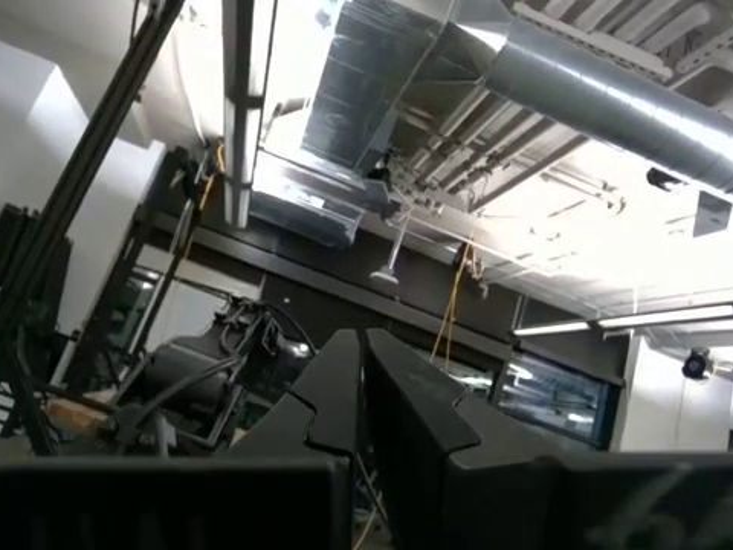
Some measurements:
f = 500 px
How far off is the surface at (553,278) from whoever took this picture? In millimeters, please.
The surface at (553,278) sits about 4768 mm away.
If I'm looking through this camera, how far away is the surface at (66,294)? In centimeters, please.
It's about 375.0 cm away.
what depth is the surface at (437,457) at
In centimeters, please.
Its depth is about 6.2 cm.
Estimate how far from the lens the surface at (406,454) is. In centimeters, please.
Around 7.5 cm.
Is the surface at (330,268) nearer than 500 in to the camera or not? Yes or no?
Yes
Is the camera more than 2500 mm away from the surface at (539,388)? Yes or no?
Yes
